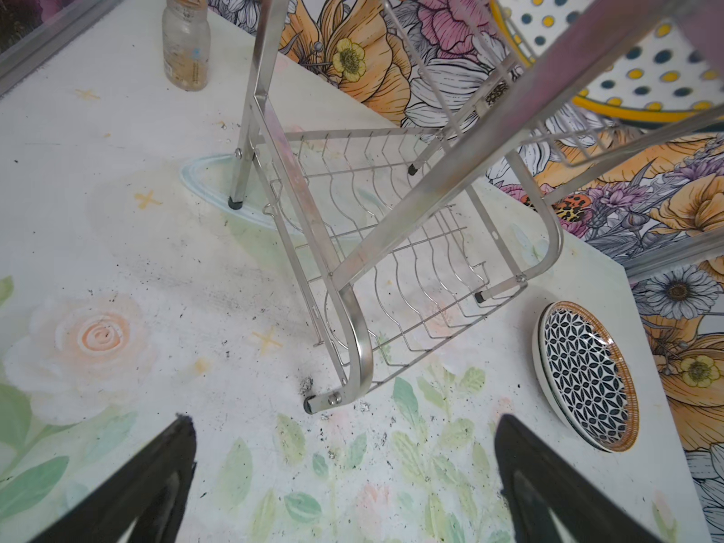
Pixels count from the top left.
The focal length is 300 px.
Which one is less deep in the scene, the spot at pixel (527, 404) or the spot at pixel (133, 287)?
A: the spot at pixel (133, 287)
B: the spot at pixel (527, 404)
A
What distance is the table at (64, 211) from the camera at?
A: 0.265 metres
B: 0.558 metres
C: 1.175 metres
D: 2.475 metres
A
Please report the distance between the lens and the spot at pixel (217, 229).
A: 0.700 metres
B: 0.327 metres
B
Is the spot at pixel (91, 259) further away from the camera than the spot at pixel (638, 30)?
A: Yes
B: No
A
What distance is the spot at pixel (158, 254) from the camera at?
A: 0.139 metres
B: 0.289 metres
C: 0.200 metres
B
